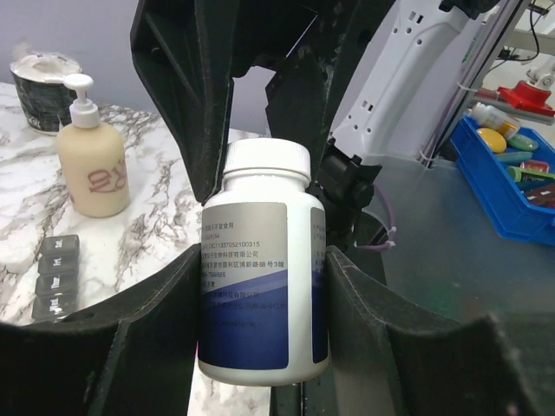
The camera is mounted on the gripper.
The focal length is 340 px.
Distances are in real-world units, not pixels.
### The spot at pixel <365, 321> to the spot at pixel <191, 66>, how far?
Best guess: 11.6 centimetres.

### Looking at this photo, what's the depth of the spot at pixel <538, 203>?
Maybe 64.8 centimetres.

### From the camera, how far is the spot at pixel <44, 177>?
About 51.6 centimetres.

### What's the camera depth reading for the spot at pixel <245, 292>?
It's about 11.2 centimetres away.

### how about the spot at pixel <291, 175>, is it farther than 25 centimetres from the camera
no

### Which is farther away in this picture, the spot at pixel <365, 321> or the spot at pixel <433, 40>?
My answer is the spot at pixel <433, 40>.

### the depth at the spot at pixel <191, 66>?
13.6 centimetres from the camera.

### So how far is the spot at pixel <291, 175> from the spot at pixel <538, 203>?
About 71.8 centimetres apart.

